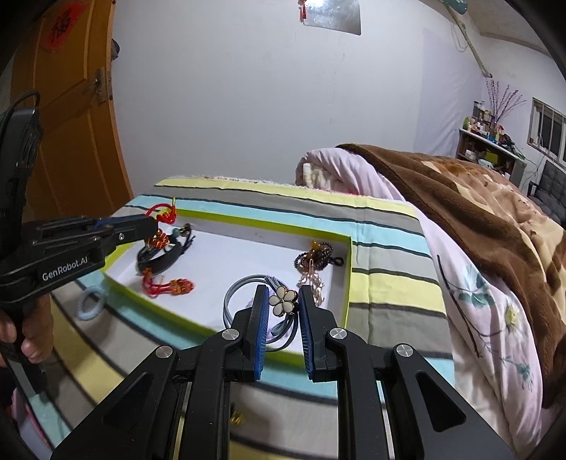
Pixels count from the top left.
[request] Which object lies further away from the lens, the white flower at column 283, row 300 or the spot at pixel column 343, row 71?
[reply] The spot at pixel column 343, row 71
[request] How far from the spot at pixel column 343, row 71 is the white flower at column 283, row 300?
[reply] About 1454 mm
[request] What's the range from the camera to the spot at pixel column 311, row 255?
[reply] About 246 mm
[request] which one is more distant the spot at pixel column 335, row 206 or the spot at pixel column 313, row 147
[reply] The spot at pixel column 313, row 147
